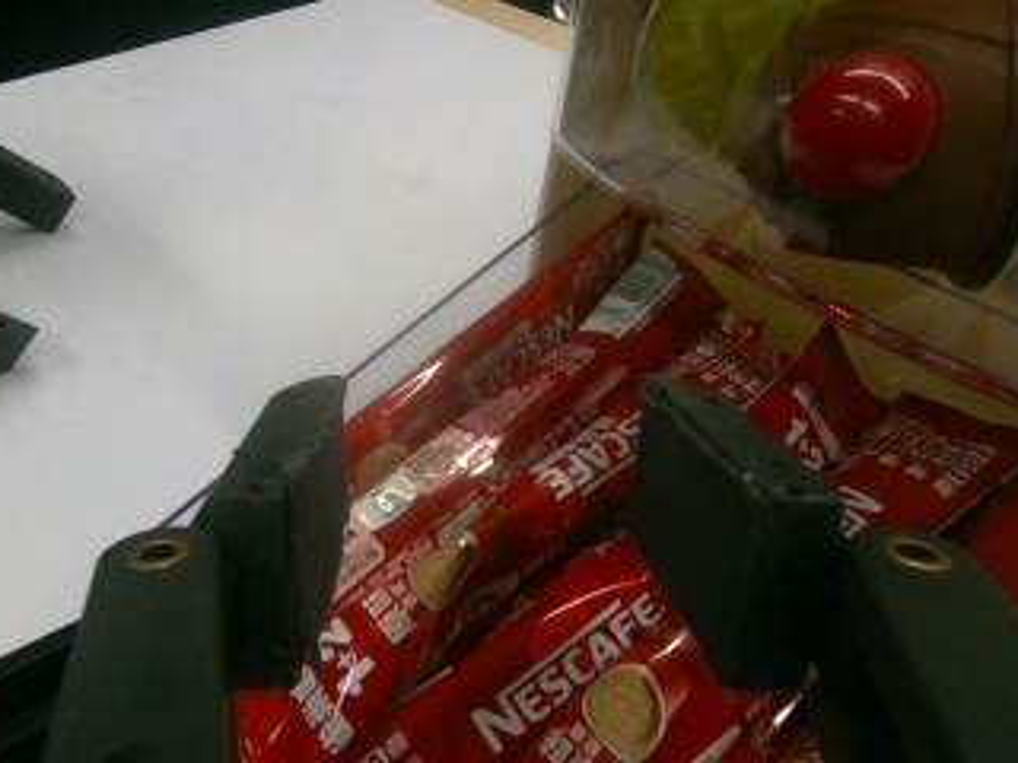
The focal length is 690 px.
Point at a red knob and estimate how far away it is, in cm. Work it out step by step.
Pixel: (860, 125)
Edges: (858, 55), (858, 198)
Span in the image = 198 - 55 = 143 px
Physical span: about 1.7 cm
Depth = focal length * physical span / span in the image = 690 * 1.7 / 143 = 8.2 cm
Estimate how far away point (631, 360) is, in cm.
16.2
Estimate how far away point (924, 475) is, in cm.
13.2
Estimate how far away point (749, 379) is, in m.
0.153
